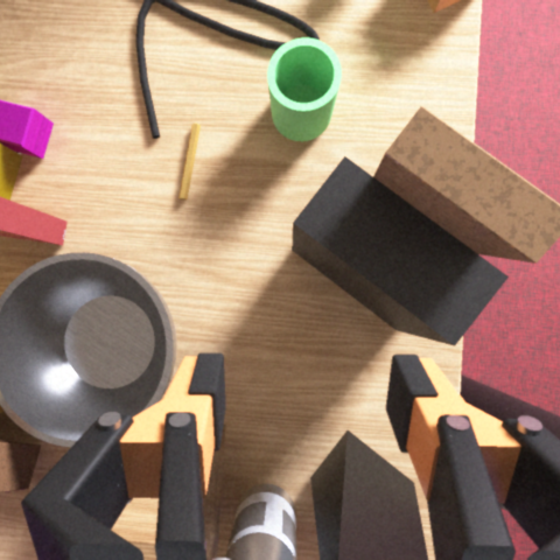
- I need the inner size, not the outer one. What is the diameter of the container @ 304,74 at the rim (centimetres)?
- 3.7 cm
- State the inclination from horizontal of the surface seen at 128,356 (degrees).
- 0°
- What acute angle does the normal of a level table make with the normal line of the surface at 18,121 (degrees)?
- 0°
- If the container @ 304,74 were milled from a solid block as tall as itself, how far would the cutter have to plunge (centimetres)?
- 5.0 cm
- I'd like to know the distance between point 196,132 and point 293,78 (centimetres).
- 8.0 cm
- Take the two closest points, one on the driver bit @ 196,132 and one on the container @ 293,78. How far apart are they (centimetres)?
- 5.4 cm
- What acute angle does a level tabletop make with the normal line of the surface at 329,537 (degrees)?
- 0°
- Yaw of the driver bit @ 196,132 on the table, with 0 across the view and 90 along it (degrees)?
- 80°
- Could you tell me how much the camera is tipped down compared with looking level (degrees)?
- 87°
